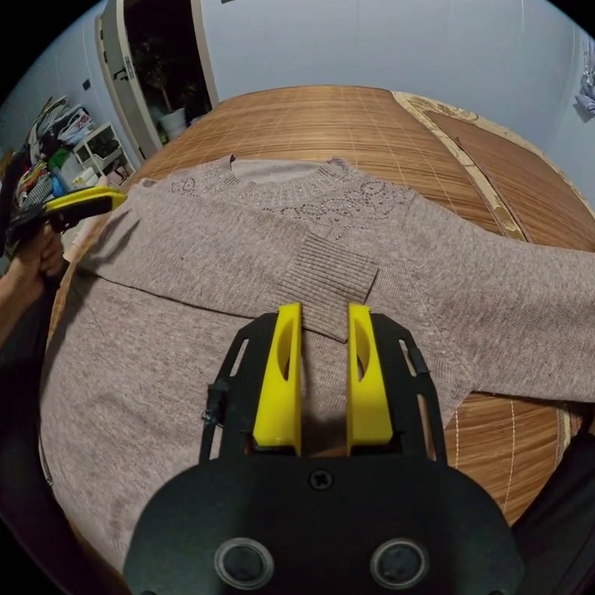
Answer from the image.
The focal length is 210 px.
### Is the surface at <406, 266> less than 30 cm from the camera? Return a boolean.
true

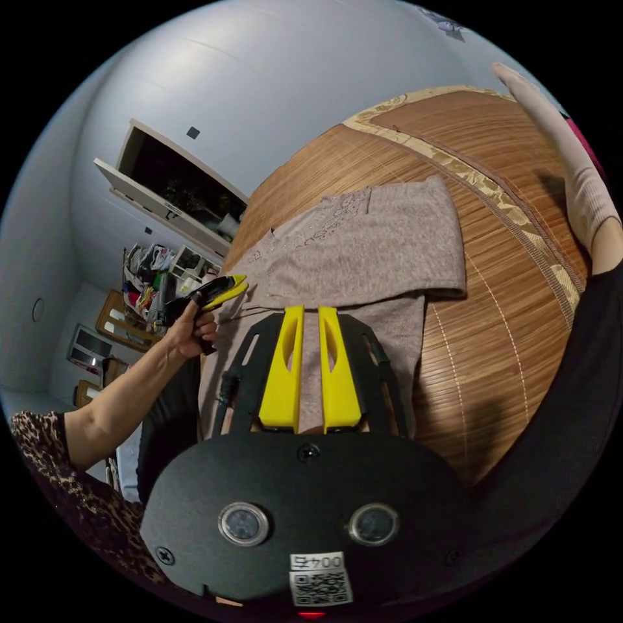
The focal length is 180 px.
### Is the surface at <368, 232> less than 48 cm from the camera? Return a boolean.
true

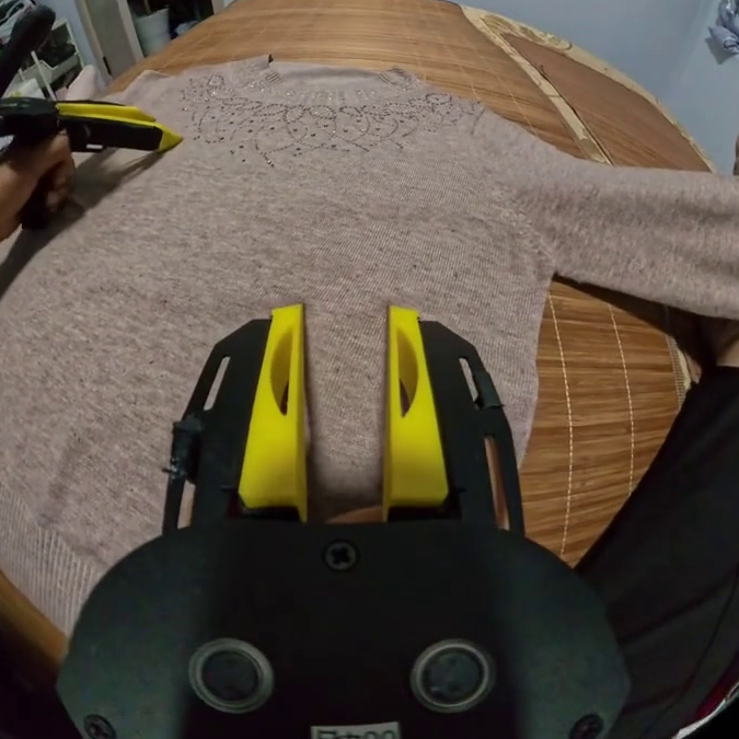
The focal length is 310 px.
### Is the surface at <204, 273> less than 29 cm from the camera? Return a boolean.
true

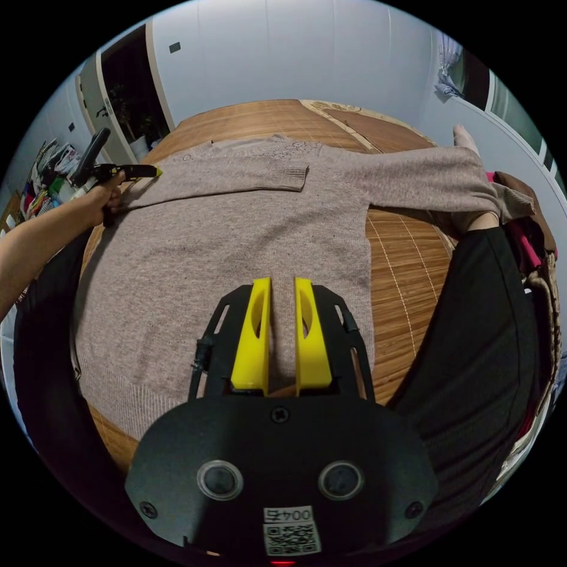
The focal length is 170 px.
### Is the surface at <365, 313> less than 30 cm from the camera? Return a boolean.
true

